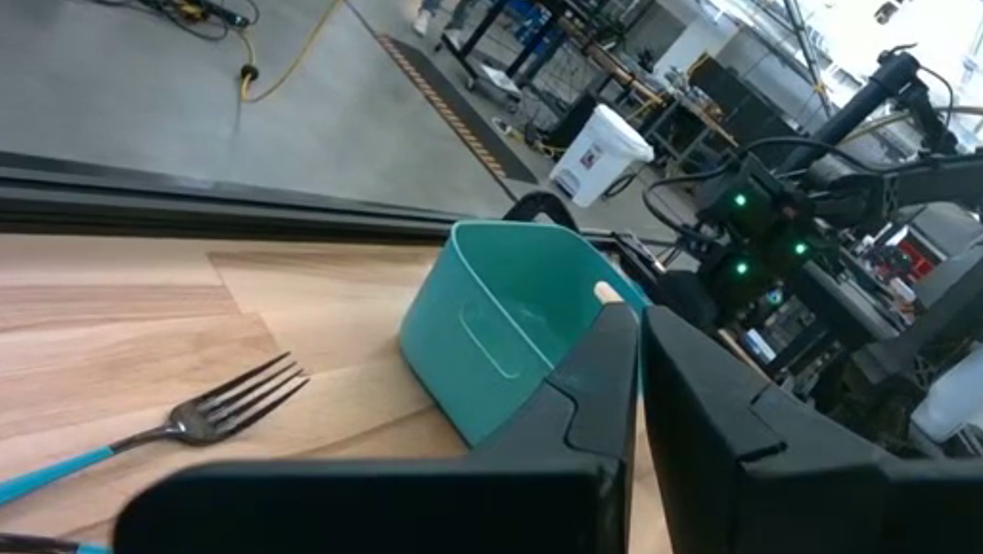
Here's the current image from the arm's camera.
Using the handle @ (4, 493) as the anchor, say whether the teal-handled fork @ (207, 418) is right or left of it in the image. right
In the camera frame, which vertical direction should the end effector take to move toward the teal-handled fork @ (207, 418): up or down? down
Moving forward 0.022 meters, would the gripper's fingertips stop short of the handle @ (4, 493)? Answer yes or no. yes
